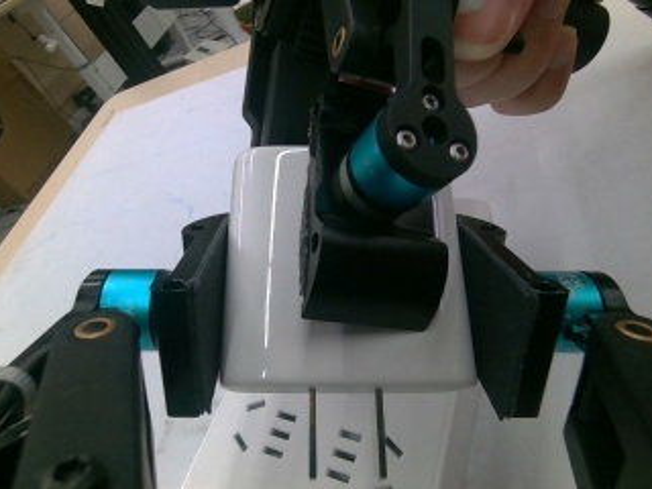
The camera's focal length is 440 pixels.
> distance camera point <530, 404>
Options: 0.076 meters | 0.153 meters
0.076 meters
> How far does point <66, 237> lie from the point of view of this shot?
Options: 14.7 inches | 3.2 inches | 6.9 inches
14.7 inches
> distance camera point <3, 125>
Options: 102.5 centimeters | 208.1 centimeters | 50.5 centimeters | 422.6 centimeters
208.1 centimeters
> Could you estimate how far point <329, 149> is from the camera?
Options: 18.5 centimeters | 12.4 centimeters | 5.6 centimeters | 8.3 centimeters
8.3 centimeters
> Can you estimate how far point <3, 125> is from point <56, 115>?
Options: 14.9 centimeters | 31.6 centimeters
31.6 centimeters
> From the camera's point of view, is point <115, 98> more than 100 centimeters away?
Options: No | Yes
No
